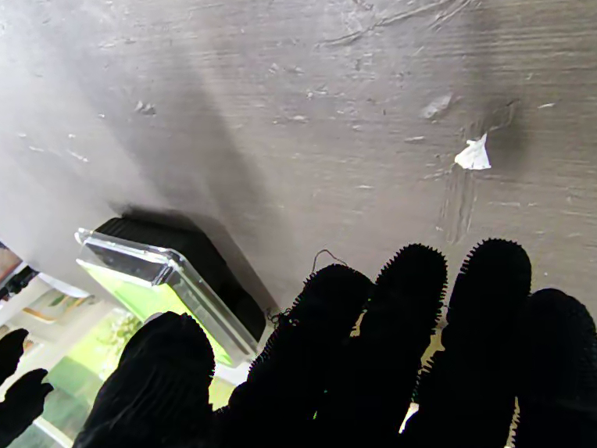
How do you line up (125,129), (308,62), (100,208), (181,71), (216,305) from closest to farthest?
(308,62), (181,71), (125,129), (216,305), (100,208)

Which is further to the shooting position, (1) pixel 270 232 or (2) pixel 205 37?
(1) pixel 270 232

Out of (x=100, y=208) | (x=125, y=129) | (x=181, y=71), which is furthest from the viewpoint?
(x=100, y=208)

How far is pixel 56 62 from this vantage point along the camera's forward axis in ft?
0.864

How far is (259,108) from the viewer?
7.98 inches

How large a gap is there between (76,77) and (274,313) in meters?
0.250

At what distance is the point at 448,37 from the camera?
5.34 inches

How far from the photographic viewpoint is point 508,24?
12.4 centimetres

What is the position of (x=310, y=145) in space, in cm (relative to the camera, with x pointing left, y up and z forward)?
(-0.6, 3.7, 20.5)

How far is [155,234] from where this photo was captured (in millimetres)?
358

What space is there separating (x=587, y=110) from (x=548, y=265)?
0.079 metres

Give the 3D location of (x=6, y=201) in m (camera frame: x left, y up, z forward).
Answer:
(0.413, 0.032, 0.599)

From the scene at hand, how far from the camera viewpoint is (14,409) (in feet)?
0.779

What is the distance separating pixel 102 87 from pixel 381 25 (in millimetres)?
185

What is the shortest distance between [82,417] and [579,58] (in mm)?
720

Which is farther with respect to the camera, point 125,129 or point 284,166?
point 125,129

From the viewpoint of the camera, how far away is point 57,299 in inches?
35.52

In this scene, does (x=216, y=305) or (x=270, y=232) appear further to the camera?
(x=216, y=305)

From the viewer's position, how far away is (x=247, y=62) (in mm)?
185

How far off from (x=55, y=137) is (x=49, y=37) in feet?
0.408

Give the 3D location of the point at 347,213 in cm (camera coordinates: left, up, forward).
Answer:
(-2.6, 0.6, 23.0)

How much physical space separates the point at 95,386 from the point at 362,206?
0.616 m

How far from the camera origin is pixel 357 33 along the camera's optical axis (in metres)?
0.150
